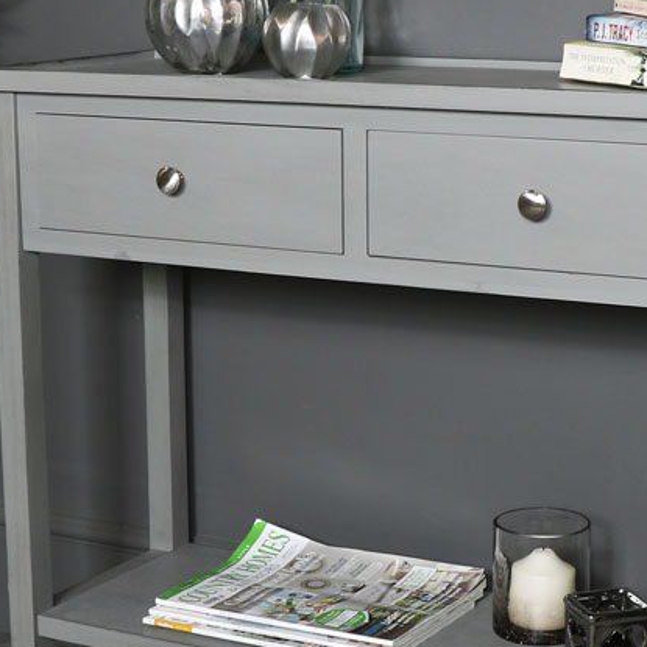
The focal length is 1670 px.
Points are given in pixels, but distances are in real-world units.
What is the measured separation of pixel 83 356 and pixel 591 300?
1140mm

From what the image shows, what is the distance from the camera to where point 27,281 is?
2.20m

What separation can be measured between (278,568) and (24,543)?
0.36 m

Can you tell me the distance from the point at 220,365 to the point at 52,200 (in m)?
0.51

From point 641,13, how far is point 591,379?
23.1 inches

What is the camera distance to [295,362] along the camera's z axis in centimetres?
249

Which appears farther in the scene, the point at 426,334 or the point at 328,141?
the point at 426,334

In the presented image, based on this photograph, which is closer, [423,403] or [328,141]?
[328,141]

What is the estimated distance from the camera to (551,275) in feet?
5.91

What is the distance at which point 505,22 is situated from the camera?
2223mm

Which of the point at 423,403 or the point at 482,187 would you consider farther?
the point at 423,403

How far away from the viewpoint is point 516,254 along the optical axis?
1817 millimetres

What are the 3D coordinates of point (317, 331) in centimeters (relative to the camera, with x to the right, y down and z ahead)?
(-1, 1, 246)

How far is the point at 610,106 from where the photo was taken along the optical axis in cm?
173

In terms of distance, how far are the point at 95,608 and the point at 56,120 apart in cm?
67

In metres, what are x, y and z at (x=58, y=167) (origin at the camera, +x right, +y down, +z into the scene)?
(-0.33, -0.20, 2.12)

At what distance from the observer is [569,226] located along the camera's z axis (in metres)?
1.78

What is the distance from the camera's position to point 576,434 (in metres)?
2.27

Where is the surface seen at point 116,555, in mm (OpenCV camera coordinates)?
(-335, 375, 2707)

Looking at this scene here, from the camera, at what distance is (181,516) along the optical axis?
8.42 feet

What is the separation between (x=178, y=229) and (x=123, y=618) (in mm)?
562
